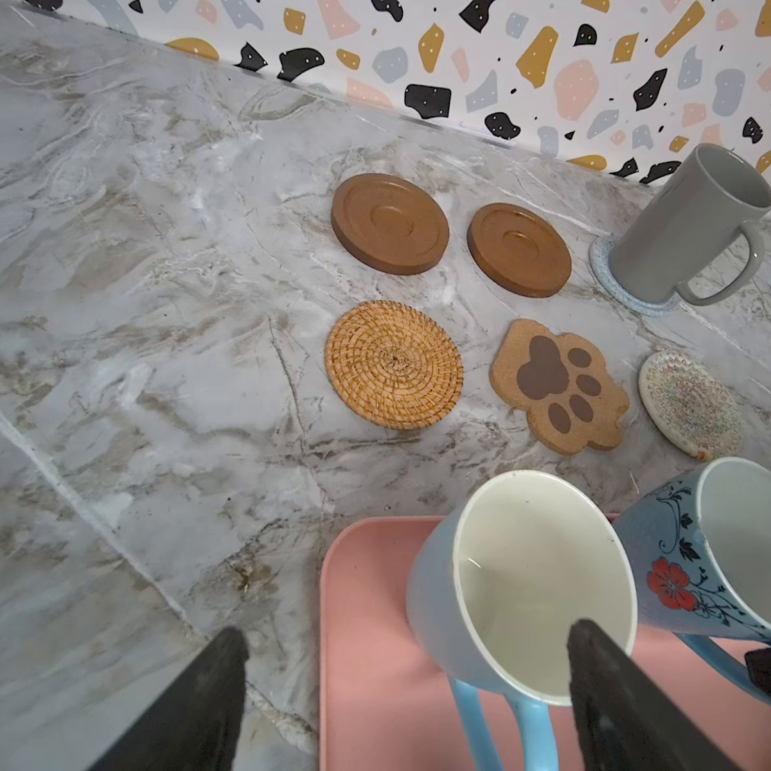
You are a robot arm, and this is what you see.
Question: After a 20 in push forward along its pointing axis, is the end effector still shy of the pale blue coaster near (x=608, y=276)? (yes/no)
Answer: No.

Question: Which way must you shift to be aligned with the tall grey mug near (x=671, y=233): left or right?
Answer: From what I can see, right.

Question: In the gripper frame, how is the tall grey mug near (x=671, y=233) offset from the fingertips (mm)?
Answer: The fingertips will meet the tall grey mug near (x=671, y=233) after a gripper-frame move of 241 mm to the right, 38 mm up and 353 mm forward.

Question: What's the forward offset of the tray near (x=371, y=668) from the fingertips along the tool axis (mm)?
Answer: Approximately 84 mm.

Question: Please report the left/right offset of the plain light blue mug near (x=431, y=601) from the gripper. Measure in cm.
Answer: 1.1 cm to the right, roughly.

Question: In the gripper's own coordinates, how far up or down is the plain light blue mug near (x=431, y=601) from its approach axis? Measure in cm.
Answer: The up/down offset of the plain light blue mug near (x=431, y=601) from the tool axis, in the gripper's frame, is 6.7 cm down.

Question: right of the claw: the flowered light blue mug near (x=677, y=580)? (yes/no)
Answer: Yes.

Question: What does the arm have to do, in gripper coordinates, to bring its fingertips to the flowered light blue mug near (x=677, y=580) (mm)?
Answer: You'd move 127 mm to the right, 73 mm down and 82 mm forward.

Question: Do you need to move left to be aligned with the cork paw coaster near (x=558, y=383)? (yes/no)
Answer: No.

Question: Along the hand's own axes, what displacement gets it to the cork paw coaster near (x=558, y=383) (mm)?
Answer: In the gripper frame, the offset from the fingertips to the cork paw coaster near (x=558, y=383) is 127 mm to the right, 62 mm down and 264 mm forward.

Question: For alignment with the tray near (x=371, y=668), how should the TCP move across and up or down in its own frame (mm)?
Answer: To line the gripper up with the tray near (x=371, y=668) in its own frame, it should move 19 mm to the left and 136 mm down.

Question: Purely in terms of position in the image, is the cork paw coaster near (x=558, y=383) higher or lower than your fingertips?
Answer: In the image, the cork paw coaster near (x=558, y=383) appears higher than the fingertips.

